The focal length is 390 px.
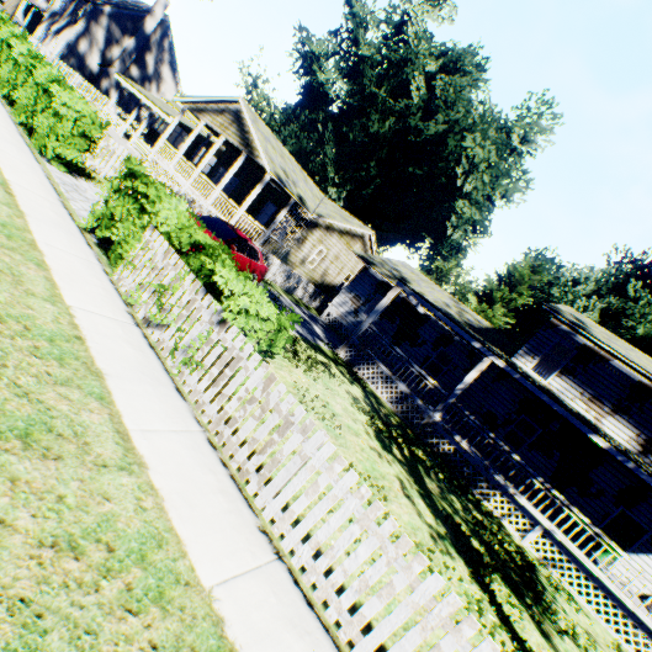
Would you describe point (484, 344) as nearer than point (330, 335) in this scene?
Yes

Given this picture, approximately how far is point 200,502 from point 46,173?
912cm

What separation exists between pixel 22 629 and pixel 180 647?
3.39 ft

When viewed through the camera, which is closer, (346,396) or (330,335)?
(346,396)

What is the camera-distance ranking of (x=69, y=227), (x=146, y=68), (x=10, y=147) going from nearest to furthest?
(x=69, y=227) → (x=10, y=147) → (x=146, y=68)

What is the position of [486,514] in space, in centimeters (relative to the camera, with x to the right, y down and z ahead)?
(534, 634, 1352)

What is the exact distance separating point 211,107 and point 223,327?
23.3 meters

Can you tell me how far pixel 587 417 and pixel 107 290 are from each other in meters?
19.9

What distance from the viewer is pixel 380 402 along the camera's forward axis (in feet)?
53.8

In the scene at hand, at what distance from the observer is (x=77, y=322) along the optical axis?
195 inches

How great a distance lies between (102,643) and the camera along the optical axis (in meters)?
2.35

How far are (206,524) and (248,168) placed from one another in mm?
26419

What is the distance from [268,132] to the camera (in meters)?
23.6

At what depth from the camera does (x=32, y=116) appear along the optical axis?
1048 cm

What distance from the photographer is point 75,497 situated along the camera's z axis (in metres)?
2.99

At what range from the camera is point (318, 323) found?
22.7 metres

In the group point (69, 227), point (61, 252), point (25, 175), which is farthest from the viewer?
point (25, 175)

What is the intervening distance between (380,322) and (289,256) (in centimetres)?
712

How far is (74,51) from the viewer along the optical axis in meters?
36.2

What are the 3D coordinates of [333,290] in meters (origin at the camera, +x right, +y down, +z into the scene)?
(0.50, -2.78, 30.90)

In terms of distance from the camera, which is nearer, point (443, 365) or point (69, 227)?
point (69, 227)

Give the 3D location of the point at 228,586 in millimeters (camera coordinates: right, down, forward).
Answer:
(-858, 2274, 3395)

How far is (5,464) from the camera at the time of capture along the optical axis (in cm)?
279
